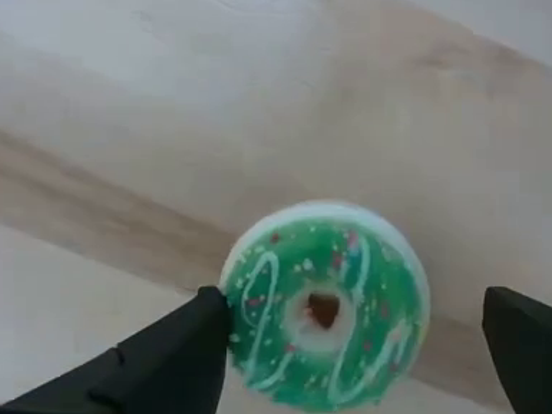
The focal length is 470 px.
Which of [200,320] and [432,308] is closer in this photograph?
[200,320]

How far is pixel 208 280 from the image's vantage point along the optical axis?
0.116 meters

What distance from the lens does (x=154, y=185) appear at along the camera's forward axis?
114 mm

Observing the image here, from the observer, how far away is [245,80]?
0.109 meters

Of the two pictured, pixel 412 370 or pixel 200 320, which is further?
pixel 412 370

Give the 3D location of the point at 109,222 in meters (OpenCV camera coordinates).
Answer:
(-0.039, 0.004, 0.115)

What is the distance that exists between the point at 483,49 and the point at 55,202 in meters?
0.106

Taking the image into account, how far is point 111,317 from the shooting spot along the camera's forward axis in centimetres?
11.9

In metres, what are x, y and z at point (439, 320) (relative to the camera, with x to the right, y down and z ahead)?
(0.041, 0.029, 0.115)

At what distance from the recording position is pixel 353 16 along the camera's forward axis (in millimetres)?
106

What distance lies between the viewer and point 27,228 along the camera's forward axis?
0.116 m

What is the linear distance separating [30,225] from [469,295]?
4.26 inches

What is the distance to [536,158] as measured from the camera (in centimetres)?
10.9

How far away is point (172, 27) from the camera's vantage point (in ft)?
0.356

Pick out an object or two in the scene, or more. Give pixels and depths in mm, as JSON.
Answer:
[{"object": "small green donut", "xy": [324, 305], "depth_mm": 102}]

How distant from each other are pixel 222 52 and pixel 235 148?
0.022 m

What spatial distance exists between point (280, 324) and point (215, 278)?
0.074 ft
